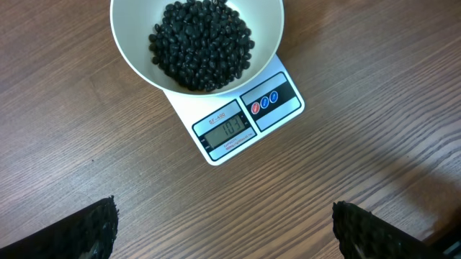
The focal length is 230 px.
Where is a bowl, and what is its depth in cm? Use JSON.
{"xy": [137, 14], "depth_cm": 25.5}
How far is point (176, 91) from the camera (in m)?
0.240
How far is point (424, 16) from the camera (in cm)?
35.8
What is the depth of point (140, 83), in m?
0.319
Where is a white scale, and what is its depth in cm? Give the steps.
Position in the image: (229, 119)
Endpoints: (189, 131), (286, 71)
Span in pixels = √((286 − 189)² + (131 − 71)²) = 114 px
Actual span ≈ 15.1 cm
Depth = focal length × actual span / span in pixels = 230 × 15.1 / 114 = 30.5 cm
